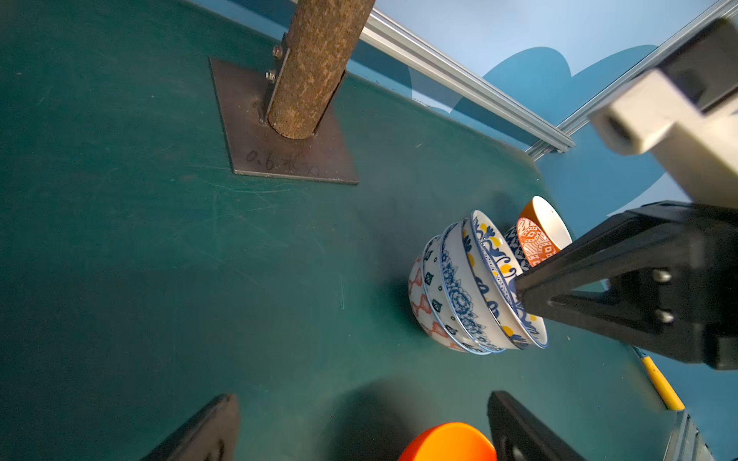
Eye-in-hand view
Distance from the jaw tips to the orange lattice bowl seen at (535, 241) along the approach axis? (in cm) 31.8 centimetres
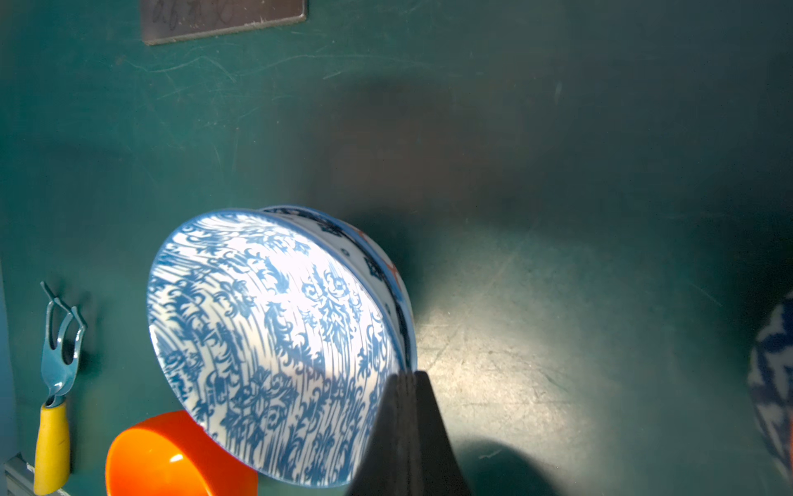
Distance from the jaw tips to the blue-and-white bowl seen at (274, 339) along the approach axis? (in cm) 5.0 centimetres
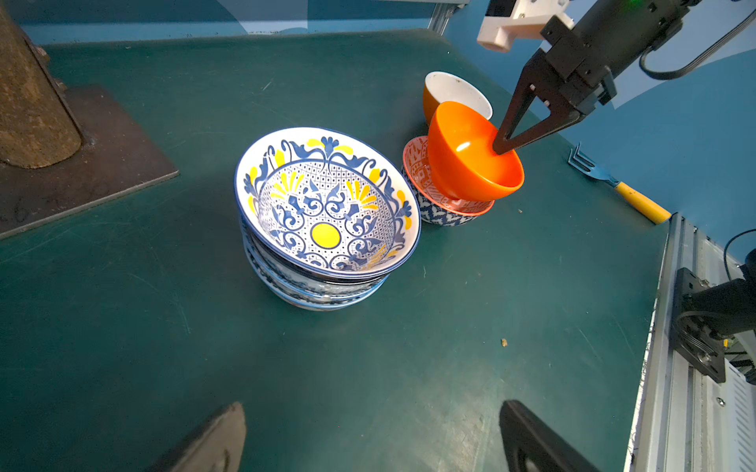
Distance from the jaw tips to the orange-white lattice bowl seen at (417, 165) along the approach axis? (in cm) 24.5 centimetres
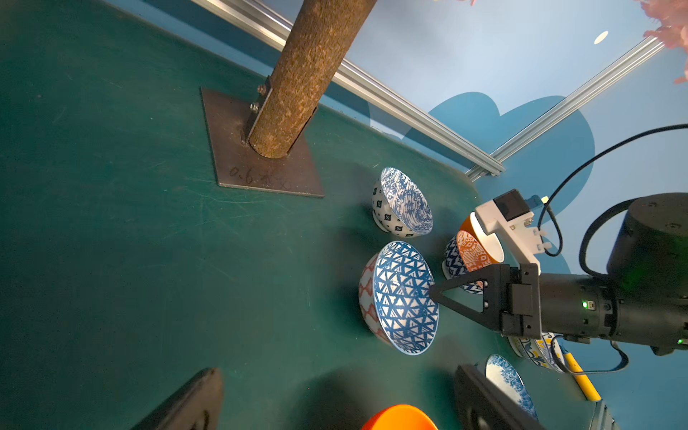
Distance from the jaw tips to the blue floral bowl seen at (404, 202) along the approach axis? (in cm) 32.8 centimetres
